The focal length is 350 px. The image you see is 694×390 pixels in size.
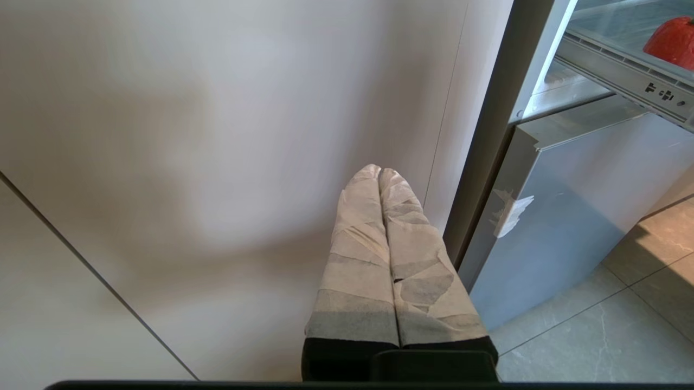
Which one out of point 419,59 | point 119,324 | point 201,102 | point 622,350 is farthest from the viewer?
point 622,350

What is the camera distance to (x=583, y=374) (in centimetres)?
103.0

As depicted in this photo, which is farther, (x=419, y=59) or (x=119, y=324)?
(x=119, y=324)

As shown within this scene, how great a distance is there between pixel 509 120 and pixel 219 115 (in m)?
0.399

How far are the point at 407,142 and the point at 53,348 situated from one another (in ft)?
1.739

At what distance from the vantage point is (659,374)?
1.029 meters

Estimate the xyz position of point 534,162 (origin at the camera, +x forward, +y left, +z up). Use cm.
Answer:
(49.2, -26.5, 5.1)

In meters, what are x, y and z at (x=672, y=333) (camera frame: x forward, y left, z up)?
(1.109, -1.038, -0.425)

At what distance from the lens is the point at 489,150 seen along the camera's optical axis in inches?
22.10

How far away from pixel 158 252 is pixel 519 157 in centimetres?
50.2

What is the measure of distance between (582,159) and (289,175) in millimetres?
458

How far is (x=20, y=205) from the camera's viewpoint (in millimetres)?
314

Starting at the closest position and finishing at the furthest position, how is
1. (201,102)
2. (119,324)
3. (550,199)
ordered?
(201,102) < (119,324) < (550,199)

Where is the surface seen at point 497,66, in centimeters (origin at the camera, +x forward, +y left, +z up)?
(48.5, -21.1, 18.3)

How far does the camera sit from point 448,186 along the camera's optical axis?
59.8 centimetres

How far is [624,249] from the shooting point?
1.303 meters

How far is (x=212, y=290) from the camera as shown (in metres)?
0.510

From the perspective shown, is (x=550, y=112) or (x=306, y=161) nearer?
(x=306, y=161)

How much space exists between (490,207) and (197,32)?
513 millimetres

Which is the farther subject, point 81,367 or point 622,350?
point 622,350

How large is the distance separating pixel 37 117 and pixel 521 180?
559mm

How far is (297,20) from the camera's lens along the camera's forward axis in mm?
311

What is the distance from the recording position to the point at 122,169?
1.089 ft
